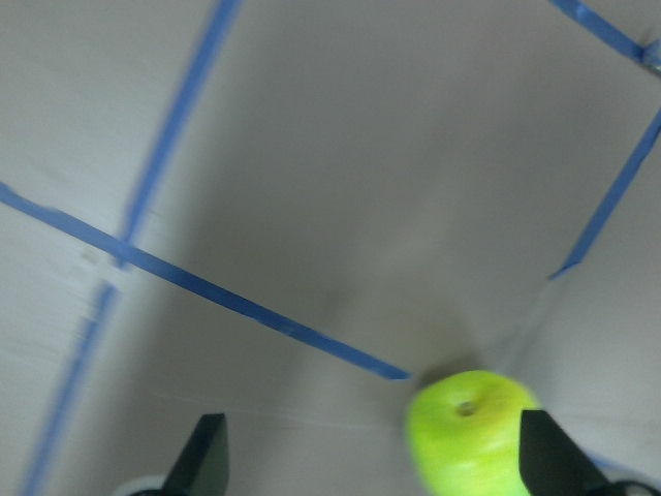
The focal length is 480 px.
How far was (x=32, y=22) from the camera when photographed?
221mm

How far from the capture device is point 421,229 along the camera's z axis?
27.0cm

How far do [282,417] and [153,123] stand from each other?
7.08 inches

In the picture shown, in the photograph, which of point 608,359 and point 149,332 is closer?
point 149,332

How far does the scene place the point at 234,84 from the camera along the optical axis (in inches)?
9.42

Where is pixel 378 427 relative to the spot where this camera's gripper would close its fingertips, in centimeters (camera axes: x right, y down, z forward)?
(1.5, 5.2, 13.5)

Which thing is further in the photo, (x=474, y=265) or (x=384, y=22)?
(x=474, y=265)

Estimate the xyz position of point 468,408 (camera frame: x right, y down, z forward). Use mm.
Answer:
(73, 86, 260)

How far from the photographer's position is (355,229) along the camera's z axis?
0.265 meters

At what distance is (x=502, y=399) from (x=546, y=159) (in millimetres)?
135

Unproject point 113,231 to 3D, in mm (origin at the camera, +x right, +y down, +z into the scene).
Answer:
(-114, -9, 249)

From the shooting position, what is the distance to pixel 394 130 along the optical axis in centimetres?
25.5

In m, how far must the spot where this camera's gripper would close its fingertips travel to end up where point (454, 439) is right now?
0.110

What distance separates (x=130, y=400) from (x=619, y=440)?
1.030ft

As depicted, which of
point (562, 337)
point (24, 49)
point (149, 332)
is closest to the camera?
point (24, 49)

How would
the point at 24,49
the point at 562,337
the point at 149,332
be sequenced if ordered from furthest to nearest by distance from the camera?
1. the point at 562,337
2. the point at 149,332
3. the point at 24,49

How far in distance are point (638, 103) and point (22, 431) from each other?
1.289 feet

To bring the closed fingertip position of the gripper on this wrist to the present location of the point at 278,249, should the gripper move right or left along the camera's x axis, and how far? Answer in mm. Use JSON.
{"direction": "left", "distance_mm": 42}

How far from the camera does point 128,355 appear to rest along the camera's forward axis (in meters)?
0.265

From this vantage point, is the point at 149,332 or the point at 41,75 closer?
the point at 41,75

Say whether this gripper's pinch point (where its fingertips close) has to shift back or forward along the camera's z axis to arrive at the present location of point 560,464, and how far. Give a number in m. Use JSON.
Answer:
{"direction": "back", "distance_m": 0.042}

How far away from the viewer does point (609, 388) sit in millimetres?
310

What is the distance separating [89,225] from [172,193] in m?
0.046

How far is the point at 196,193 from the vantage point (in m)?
0.249

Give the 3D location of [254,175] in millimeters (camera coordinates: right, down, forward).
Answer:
(-41, -39, 251)

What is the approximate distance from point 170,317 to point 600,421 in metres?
0.281

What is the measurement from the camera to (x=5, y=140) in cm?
23.2
